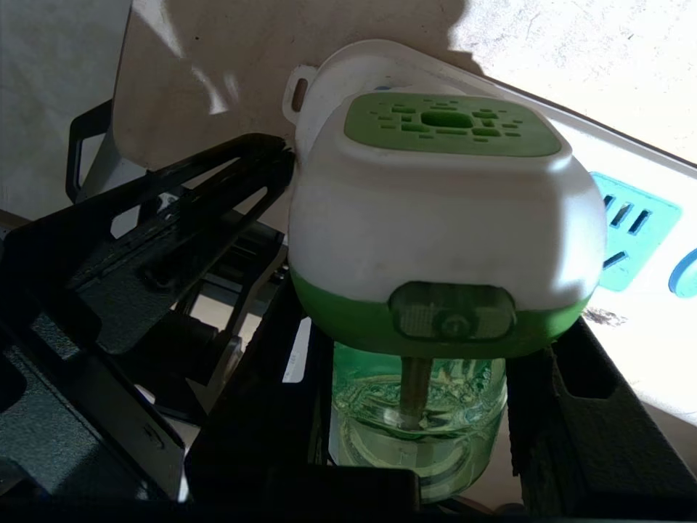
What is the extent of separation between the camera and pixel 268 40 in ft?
0.501

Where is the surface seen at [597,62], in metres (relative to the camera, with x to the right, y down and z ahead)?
(0.079, -0.063, 0.140)

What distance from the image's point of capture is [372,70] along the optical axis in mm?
143

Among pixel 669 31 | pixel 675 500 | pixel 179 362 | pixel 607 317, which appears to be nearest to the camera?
pixel 675 500

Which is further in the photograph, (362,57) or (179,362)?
(179,362)

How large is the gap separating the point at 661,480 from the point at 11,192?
138.8cm

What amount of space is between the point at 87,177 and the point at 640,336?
843mm

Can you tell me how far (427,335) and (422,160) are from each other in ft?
0.090

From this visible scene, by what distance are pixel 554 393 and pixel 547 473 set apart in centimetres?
1.4

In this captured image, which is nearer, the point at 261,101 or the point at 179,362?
the point at 261,101

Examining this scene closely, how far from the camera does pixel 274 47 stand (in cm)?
15.4

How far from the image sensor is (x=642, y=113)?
0.474 feet

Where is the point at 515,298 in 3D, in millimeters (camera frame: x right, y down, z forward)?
(27, 6, 72)

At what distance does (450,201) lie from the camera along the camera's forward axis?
6.9 centimetres

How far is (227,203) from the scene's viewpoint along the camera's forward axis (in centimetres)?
15.4

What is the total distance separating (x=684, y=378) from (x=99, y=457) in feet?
0.761

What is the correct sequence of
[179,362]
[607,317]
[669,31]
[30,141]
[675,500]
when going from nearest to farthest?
[675,500] < [669,31] < [607,317] < [179,362] < [30,141]

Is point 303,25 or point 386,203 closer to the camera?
point 386,203

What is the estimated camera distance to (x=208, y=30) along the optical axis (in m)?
0.153

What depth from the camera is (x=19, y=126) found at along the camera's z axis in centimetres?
105.5

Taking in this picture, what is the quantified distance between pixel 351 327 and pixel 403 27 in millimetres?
109

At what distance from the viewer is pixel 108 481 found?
13.5 centimetres

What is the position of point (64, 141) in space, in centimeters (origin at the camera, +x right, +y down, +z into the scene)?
(-62.4, -26.5, 105.3)
